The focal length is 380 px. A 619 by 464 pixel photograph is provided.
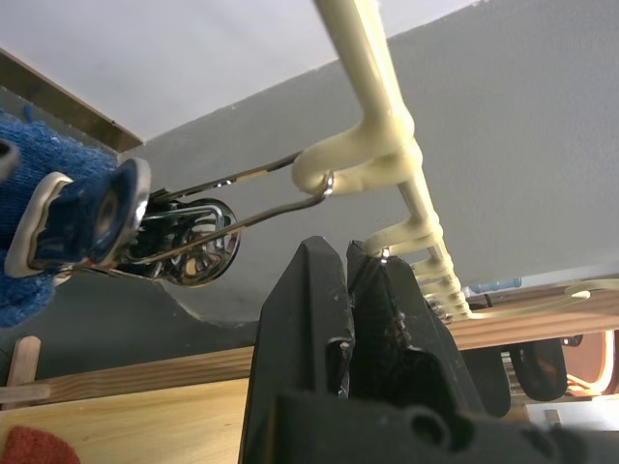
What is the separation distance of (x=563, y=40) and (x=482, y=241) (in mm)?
293

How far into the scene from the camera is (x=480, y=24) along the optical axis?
56.7 cm

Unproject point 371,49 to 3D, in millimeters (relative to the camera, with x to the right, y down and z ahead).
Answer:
(11, -34, 71)

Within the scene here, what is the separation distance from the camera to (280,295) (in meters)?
0.075

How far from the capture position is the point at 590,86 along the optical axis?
0.496 m

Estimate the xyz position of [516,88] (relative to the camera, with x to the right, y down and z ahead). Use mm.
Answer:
(297, -208, 544)

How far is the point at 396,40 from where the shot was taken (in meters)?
0.622

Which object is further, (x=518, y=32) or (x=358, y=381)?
(x=518, y=32)

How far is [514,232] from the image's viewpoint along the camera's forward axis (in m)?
0.555

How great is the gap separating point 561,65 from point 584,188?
0.563 ft

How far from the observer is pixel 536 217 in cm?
53.9

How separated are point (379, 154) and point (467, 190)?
55.1cm

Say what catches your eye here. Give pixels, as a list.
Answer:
- clip (185, 252)

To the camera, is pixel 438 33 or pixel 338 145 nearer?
pixel 338 145

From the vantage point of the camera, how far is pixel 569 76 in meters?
0.509

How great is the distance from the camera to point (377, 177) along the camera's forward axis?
0.080 m
